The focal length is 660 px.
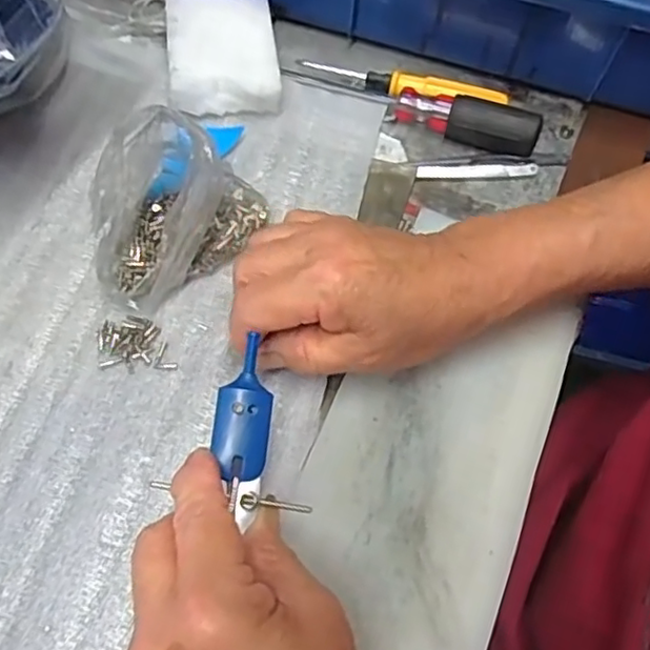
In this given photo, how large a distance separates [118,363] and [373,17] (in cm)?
25.7

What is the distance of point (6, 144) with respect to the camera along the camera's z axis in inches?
13.70

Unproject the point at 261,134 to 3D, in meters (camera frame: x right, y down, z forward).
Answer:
(-0.035, -0.105, 0.364)

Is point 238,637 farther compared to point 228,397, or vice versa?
point 228,397

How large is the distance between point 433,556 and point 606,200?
166 millimetres

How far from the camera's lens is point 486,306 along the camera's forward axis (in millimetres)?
273

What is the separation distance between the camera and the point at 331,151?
0.36 meters

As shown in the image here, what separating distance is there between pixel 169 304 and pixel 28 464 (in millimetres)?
94

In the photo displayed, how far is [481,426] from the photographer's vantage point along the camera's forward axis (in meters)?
0.29

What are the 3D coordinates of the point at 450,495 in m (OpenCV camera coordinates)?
(0.053, 0.072, 0.276)

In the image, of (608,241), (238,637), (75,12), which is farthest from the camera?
(75,12)

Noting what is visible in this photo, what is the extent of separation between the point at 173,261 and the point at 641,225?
0.20 m

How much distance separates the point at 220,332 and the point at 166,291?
1.25 inches

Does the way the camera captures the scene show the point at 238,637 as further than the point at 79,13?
No

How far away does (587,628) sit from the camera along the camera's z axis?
260mm

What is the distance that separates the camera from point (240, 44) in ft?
1.21

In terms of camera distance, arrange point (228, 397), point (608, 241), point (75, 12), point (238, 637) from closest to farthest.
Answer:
1. point (238, 637)
2. point (228, 397)
3. point (608, 241)
4. point (75, 12)

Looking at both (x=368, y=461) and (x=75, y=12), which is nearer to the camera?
(x=368, y=461)

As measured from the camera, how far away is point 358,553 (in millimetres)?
264

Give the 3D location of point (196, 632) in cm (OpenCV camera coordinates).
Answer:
(-3.6, 8.6, 18.1)

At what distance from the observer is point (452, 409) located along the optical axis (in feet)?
0.96

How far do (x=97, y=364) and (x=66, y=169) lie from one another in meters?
0.12

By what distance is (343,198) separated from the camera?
347 mm
